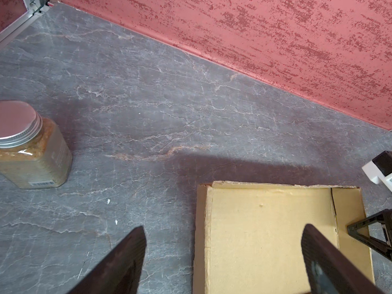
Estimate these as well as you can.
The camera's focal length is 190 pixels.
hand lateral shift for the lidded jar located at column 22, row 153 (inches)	8 to the left
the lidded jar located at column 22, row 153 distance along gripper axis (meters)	0.09
